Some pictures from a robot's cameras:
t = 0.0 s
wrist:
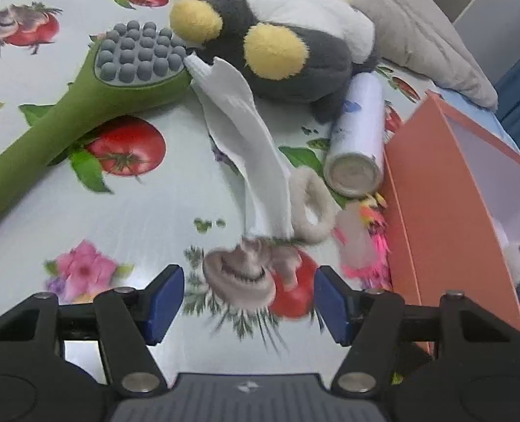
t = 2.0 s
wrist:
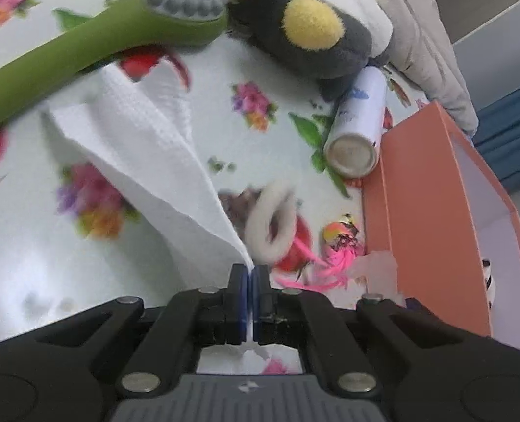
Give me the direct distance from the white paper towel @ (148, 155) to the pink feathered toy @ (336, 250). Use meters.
0.216
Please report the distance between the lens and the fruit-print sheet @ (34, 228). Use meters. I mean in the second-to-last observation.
0.214
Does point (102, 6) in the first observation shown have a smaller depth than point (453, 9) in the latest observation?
Yes.
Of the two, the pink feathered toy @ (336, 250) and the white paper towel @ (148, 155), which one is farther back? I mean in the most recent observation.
pink feathered toy
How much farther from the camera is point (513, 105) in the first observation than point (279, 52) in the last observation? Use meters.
1.610
